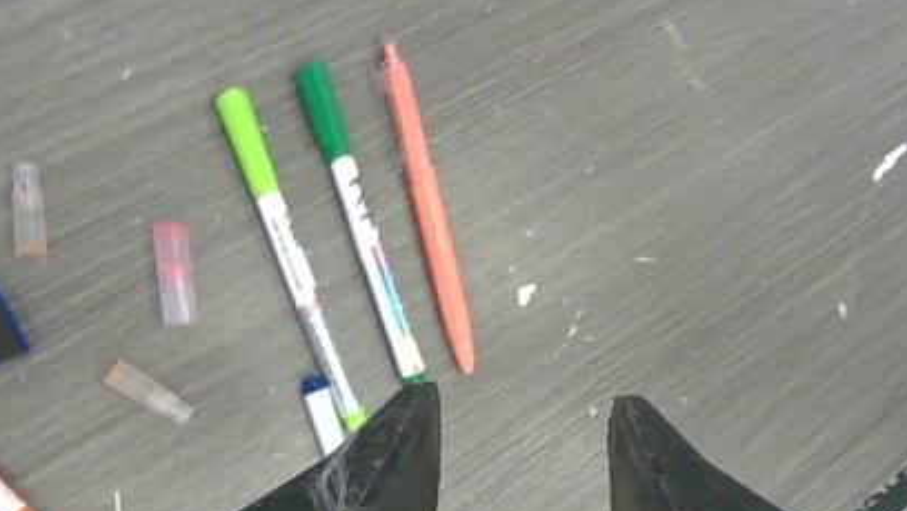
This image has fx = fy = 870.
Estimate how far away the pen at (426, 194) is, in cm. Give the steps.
Actual span: about 14.4 cm
Edges: (389, 42), (470, 375)
Span in pixels = sqrt((470 - 389)^2 + (375 - 42)^2) = 343 px
Distance = focal length * actual span / span in pixels = 870 * 14.4 / 343 = 36.5 cm
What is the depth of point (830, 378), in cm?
46.0
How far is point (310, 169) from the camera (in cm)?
35.6
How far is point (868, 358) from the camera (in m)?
0.47
